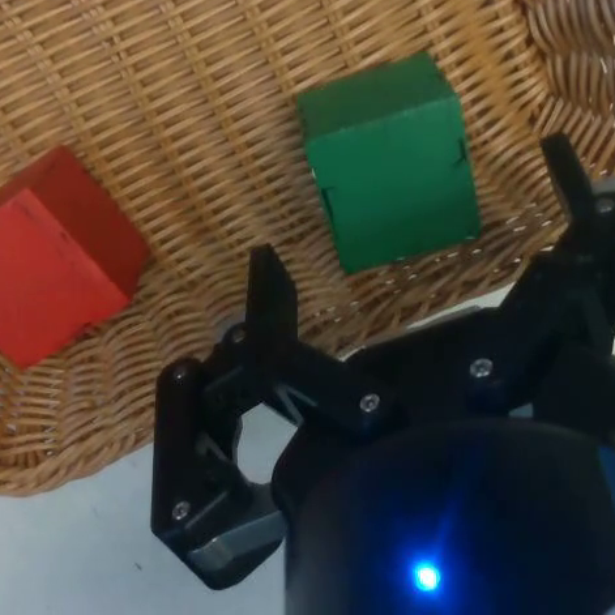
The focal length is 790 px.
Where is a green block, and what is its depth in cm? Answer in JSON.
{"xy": [392, 162], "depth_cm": 25.2}
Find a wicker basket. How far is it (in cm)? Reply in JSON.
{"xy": [140, 68], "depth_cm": 28.6}
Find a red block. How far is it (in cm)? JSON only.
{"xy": [38, 256], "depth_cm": 25.8}
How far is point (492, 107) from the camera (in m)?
0.30
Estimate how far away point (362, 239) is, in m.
0.27
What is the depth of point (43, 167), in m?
0.27
